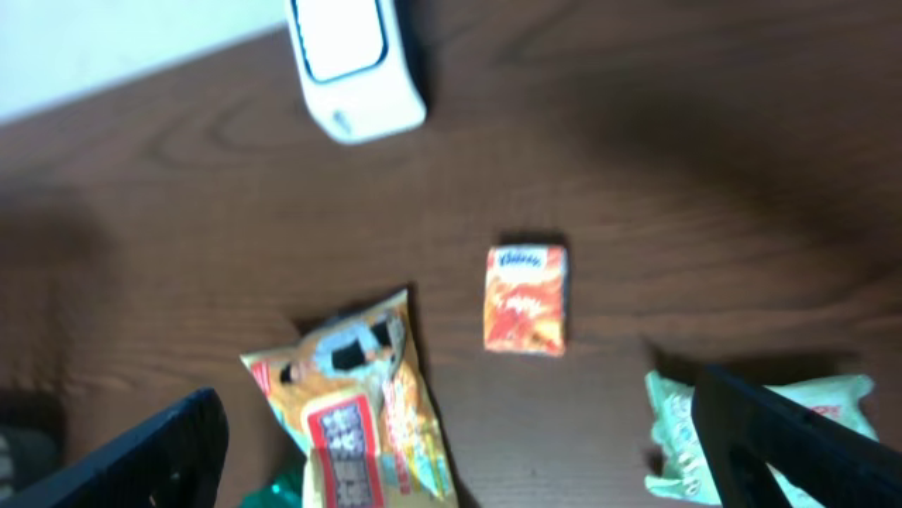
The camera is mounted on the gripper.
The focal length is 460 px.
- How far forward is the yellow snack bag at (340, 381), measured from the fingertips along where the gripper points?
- Still 17.3cm.
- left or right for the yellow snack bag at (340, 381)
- That's left.
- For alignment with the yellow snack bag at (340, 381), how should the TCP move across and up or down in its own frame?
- Move 7.3cm to the left and 13.7cm down.
